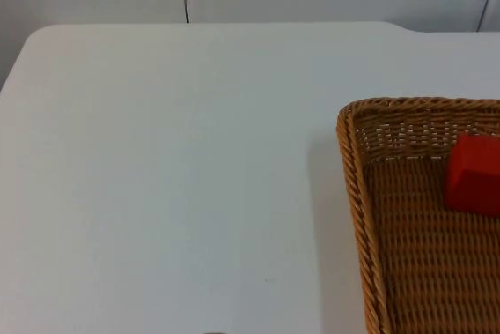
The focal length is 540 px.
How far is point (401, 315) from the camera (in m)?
0.433
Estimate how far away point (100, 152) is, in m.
0.578
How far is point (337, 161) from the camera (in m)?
0.566
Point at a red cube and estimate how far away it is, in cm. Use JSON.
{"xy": [481, 175], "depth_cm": 46.3}
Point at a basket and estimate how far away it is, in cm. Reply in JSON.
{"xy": [373, 265], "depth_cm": 40.2}
